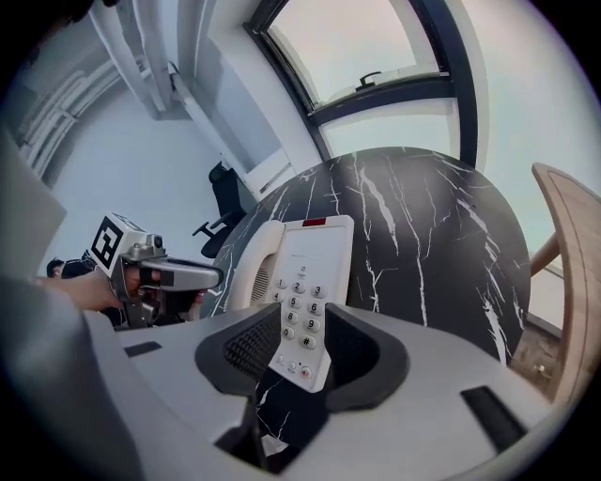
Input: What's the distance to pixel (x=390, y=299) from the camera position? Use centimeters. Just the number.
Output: 14.9
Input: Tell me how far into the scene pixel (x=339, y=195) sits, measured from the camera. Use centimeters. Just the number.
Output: 34.9
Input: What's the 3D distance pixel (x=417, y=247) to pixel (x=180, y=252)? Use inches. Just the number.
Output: 83.7
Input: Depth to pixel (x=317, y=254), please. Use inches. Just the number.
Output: 6.9
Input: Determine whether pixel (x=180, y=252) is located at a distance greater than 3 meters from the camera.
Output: no
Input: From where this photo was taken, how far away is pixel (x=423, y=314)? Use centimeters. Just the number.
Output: 11.8
